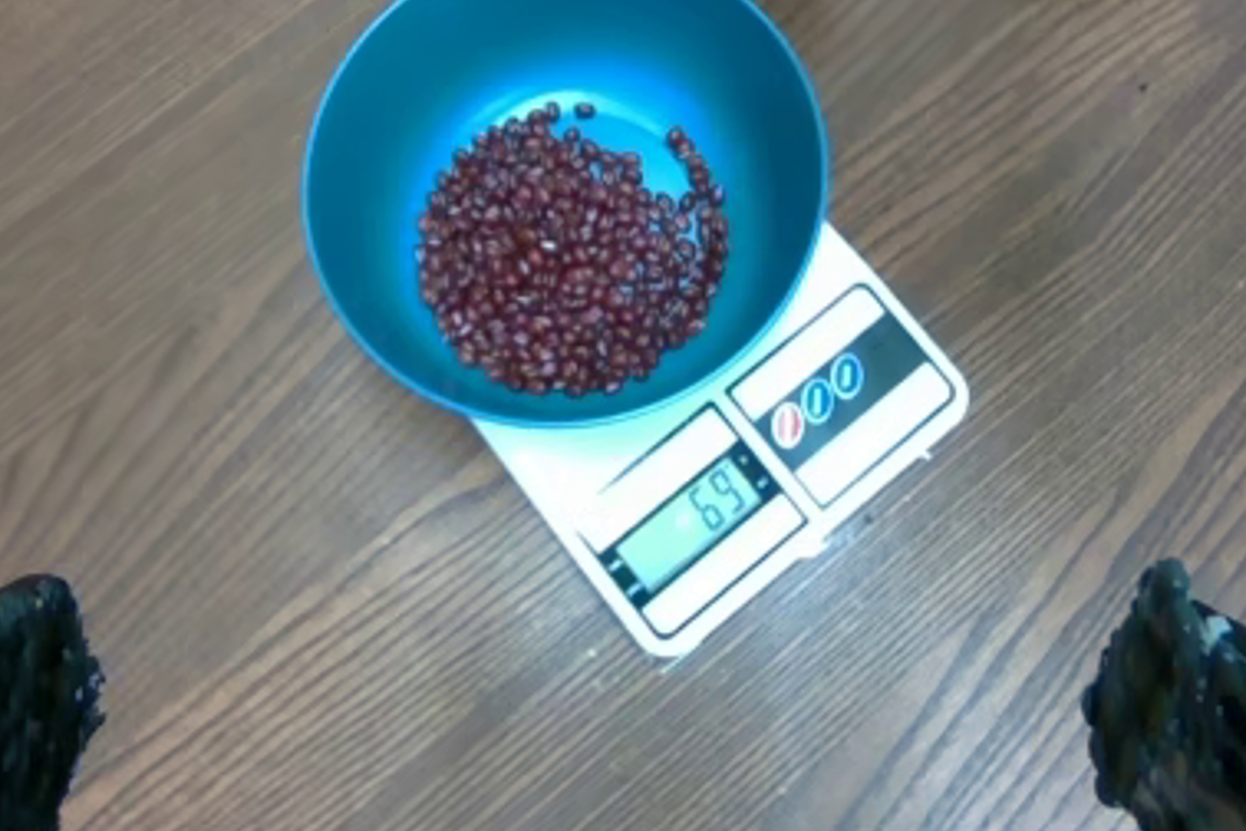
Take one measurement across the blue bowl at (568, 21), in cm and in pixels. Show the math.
Actual size ≈ 16.7 cm
Opposite edges: (304, 183), (825, 183)
Apparent size = 825 - 304 = 521 px
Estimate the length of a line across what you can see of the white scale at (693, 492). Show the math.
Actual size ≈ 15.2 cm
Opposite edges: (568, 548), (896, 298)
Apparent size = √((896 - 568)² + (548 - 298)²) = 412 px
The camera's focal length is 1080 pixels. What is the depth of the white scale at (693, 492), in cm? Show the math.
Depth = focal length · actual size / apparent size = 1080 · 15.2 / 412 = 39.8 cm
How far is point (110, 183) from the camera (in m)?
0.46
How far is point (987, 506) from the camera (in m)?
0.40
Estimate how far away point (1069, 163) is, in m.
0.44
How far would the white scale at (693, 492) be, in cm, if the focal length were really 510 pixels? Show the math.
Depth = focal length · actual size / apparent size = 510 · 15.2 / 412 = 18.8 cm
